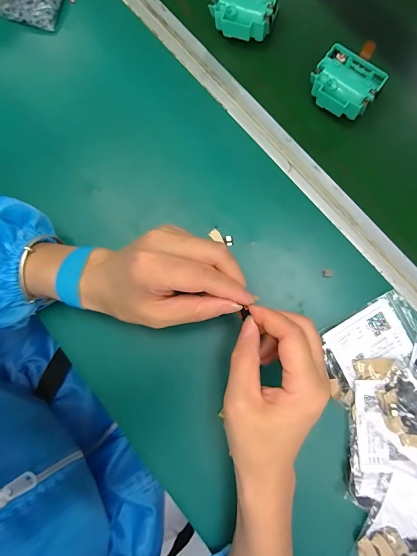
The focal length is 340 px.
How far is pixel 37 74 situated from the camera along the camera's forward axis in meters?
0.458

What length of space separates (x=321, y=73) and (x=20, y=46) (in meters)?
0.375

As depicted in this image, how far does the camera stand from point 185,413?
38.6cm

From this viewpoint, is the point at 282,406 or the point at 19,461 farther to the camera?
the point at 19,461

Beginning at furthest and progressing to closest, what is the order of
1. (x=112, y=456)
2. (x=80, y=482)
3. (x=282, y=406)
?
(x=112, y=456) → (x=80, y=482) → (x=282, y=406)

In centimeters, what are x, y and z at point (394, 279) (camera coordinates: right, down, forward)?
(20.4, -0.1, 34.4)

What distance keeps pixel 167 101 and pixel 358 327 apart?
0.370 meters

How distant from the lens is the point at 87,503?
29.7 centimetres

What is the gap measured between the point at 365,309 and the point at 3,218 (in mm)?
349

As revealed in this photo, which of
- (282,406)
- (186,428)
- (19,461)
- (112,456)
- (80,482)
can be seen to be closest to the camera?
(282,406)

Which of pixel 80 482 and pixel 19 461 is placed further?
pixel 80 482

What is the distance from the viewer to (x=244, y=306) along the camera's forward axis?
27.2 cm

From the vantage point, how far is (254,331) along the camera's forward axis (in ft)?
0.871

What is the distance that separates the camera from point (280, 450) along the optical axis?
0.246m

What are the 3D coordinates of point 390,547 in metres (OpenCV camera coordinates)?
(0.166, 0.236, 0.308)

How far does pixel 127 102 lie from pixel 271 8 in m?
0.225

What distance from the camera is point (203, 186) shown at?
16.90 inches

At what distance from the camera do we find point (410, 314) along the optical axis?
33.2 centimetres

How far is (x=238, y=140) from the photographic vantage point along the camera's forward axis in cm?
39.0

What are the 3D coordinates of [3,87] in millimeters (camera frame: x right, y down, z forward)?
(-266, -258, 465)

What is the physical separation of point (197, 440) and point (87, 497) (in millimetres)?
114

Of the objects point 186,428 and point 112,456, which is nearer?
point 186,428

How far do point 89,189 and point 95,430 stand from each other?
32.9 centimetres
